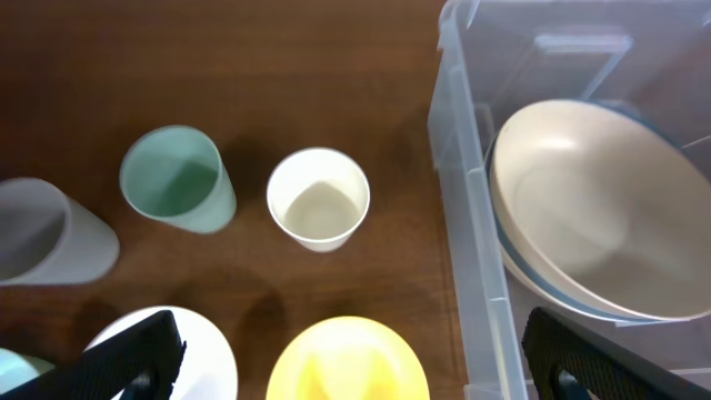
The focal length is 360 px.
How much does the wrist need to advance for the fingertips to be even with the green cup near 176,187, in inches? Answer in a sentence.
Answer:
Along the gripper's pointing direction, the green cup near 176,187 lies ahead of the fingertips by 9.3 inches.
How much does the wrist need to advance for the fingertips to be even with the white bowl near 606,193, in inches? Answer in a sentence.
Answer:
Along the gripper's pointing direction, the white bowl near 606,193 lies ahead of the fingertips by 10.4 inches.
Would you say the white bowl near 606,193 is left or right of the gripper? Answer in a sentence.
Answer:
Relative to my fingers, the white bowl near 606,193 is on my right.
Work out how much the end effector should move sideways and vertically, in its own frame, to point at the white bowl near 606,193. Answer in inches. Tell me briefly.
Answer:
You'd move 10.1 inches to the right and 3.3 inches down.
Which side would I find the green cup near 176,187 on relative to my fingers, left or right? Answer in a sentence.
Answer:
The lateral correction needed for the green cup near 176,187 is to the left.
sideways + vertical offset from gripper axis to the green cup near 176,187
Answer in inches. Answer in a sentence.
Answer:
It's 6.7 inches to the left and 2.5 inches down in the gripper's frame.
